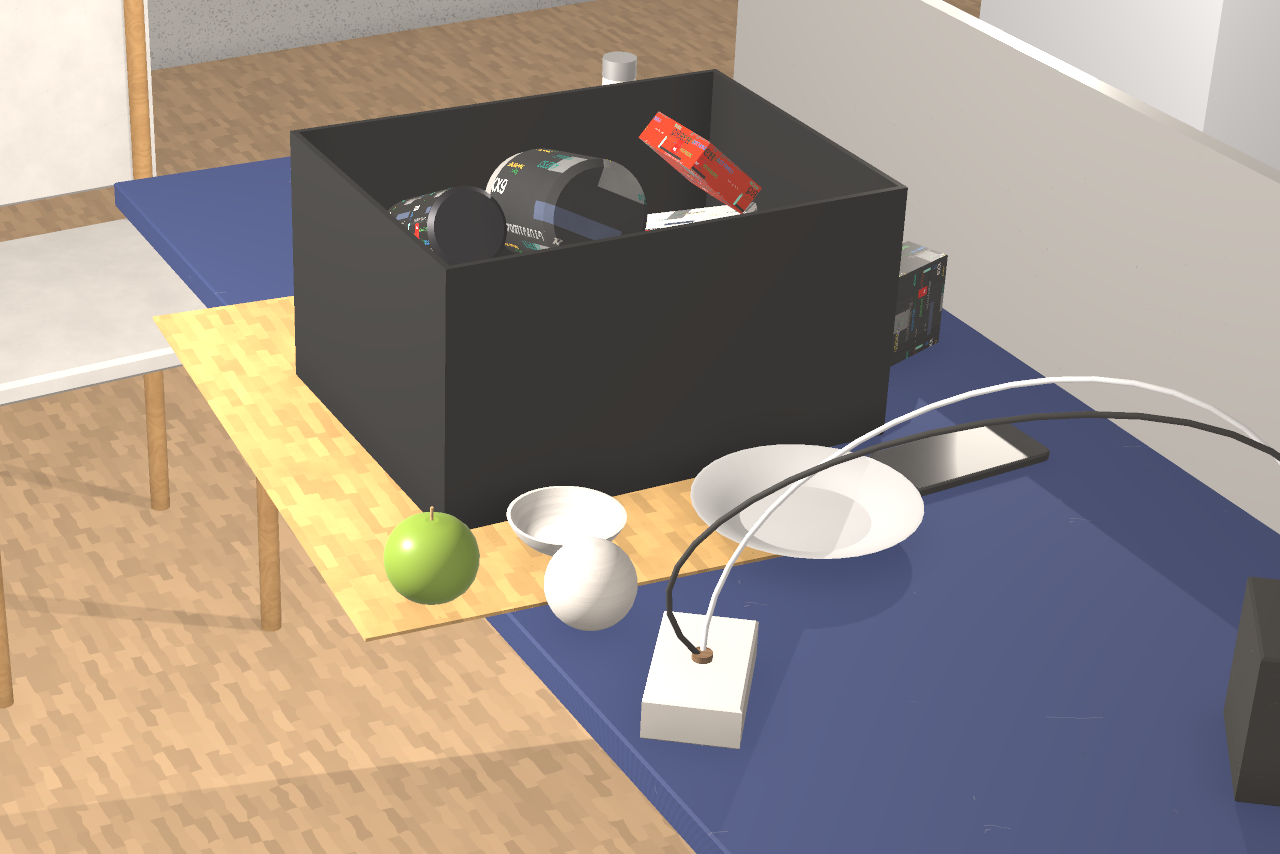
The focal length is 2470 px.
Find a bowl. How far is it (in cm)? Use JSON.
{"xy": [564, 516], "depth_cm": 188.7}
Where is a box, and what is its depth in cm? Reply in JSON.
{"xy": [700, 162], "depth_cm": 200.7}
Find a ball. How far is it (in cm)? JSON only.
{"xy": [590, 584], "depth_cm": 172.2}
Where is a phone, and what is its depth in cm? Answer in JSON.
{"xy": [963, 457], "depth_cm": 200.3}
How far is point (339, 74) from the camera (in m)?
5.35
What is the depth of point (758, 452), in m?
1.97
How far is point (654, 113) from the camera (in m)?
2.16
